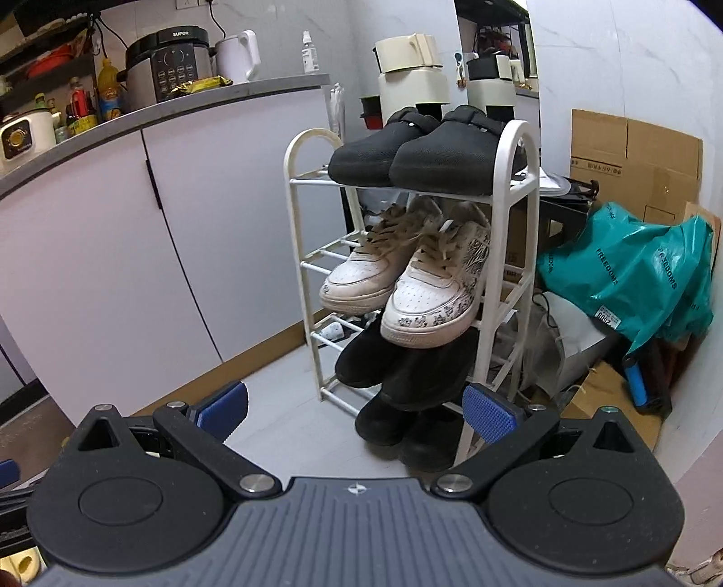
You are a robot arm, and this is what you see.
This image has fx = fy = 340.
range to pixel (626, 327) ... 50.3 cm
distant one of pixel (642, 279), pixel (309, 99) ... Pixel (309, 99)
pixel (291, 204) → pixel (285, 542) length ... 60.8 cm
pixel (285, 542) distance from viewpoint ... 4.3 cm
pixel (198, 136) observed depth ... 60.6 cm
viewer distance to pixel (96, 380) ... 62.6 cm
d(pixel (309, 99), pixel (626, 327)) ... 89.2 cm
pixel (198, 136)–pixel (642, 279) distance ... 93.6 cm
